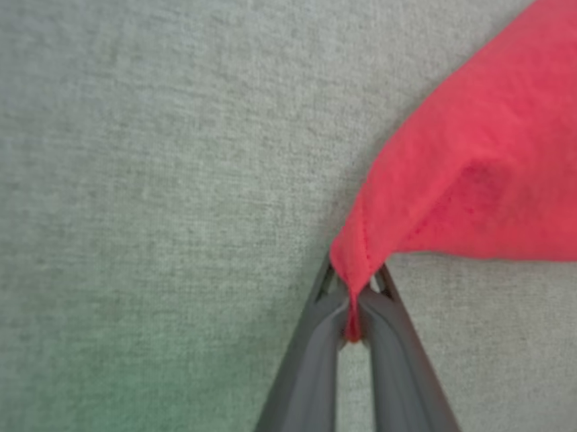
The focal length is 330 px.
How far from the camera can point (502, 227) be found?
11.5cm

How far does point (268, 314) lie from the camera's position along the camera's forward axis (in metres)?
0.10

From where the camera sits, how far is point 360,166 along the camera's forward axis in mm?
107

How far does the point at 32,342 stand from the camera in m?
0.08

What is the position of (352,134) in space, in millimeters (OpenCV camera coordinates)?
(21, -27, 107)

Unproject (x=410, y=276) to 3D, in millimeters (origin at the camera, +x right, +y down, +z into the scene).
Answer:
(44, 22, 116)

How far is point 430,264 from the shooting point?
0.12m

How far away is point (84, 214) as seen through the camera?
85 millimetres

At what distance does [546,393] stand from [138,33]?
218 millimetres

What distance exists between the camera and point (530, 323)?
0.14m

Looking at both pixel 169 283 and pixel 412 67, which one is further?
pixel 412 67

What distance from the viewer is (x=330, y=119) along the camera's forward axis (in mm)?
104

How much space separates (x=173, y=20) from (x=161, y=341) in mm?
85

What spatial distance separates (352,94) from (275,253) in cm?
5.8

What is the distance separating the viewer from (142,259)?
8.9 centimetres

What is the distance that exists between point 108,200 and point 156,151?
16 mm

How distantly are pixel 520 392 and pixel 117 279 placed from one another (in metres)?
0.17

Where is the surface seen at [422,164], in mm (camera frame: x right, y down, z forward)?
(43, -16, 100)

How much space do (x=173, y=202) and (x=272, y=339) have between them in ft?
0.16

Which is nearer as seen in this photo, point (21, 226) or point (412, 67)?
point (21, 226)

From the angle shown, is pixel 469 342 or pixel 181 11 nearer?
pixel 181 11
